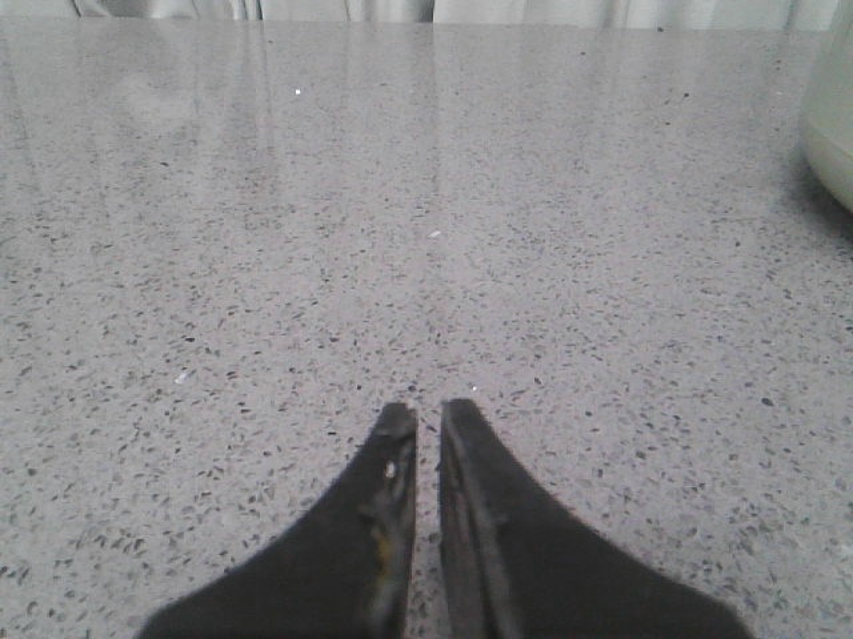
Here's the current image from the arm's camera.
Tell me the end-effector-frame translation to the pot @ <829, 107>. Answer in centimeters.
right 16.2 cm, up 4.9 cm and forward 17.3 cm

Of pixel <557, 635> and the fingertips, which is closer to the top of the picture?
the fingertips

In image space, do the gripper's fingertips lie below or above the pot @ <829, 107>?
below

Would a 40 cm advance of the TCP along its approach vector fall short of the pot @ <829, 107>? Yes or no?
no

